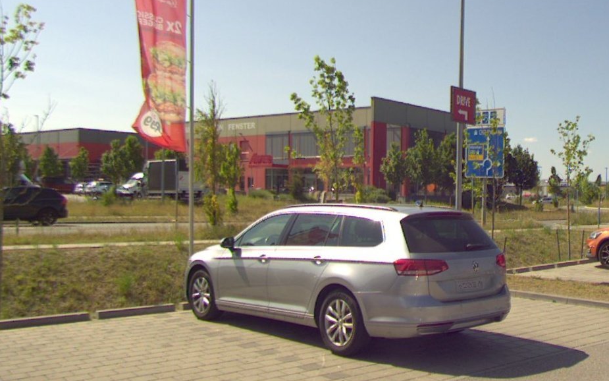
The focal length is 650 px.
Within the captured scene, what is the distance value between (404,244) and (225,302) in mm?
3015

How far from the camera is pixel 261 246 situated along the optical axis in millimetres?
7782

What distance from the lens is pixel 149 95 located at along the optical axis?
569 inches

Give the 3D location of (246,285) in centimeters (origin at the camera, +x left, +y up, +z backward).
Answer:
(65, -107, -787)

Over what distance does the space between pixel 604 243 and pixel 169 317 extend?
33.6 feet

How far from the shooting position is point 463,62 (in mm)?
12614

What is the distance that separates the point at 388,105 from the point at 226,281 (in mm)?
67334

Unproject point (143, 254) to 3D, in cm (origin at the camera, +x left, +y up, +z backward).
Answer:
(386, -152, -1709)

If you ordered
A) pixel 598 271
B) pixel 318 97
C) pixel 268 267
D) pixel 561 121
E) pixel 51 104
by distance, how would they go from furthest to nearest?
pixel 561 121 → pixel 318 97 → pixel 598 271 → pixel 51 104 → pixel 268 267

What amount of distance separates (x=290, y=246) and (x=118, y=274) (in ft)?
30.8

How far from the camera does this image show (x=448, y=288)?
19.5 ft

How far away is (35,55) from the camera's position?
40.7 feet

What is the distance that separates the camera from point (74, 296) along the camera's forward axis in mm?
15057

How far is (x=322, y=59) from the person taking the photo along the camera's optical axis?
1573 cm

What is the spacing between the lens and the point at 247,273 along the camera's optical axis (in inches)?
306

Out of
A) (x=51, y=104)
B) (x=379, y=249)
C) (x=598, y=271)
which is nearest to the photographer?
(x=379, y=249)

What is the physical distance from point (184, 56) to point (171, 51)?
331 millimetres

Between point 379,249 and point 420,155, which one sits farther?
point 420,155

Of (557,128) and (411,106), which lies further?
(411,106)

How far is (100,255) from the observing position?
55.2 ft

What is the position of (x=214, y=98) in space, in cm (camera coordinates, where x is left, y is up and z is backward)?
(308, 315, -2431)

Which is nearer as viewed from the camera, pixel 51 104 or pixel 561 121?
pixel 51 104

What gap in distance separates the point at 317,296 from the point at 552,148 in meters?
19.1
